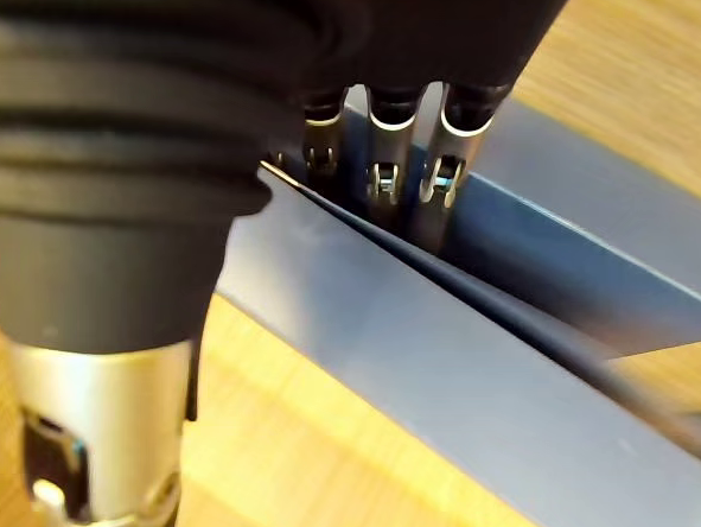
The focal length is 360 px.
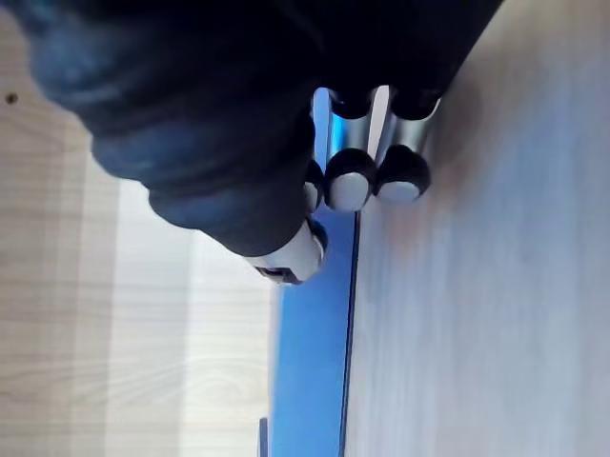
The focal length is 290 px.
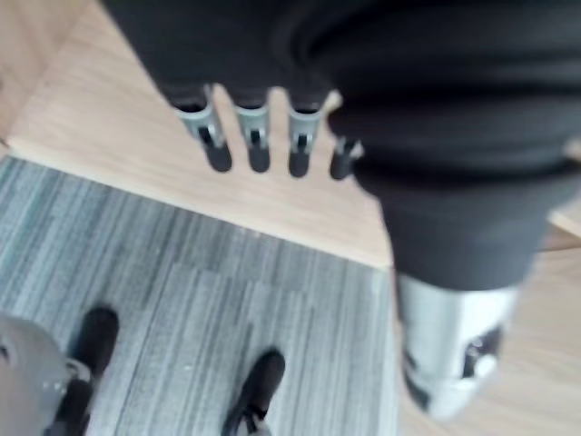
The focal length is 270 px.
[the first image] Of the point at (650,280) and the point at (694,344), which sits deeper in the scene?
The point at (694,344).
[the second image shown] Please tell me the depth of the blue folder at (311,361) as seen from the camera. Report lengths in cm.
18.3 cm.
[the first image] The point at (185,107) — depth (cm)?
4.5 cm.
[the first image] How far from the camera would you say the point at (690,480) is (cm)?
11.7 cm.
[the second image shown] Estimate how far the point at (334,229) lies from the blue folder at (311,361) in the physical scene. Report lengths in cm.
8.6 cm.
